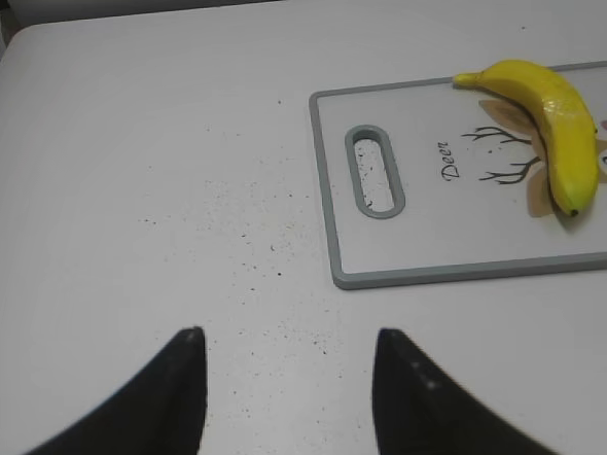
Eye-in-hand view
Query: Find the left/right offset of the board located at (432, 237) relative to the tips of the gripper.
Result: 11.3 centimeters to the right
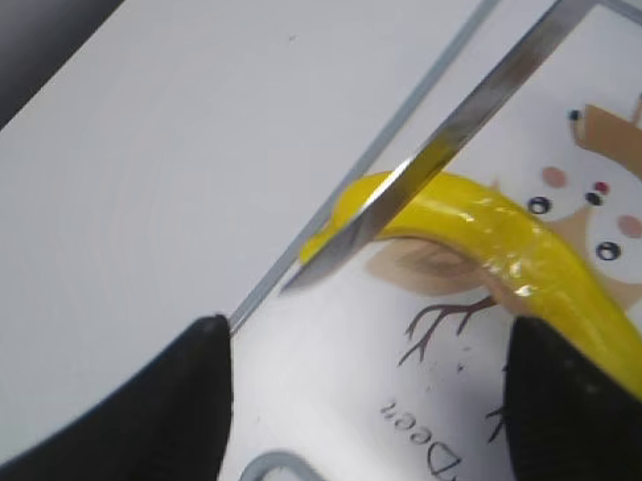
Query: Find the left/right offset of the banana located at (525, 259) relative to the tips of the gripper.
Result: 7.3 centimeters to the right
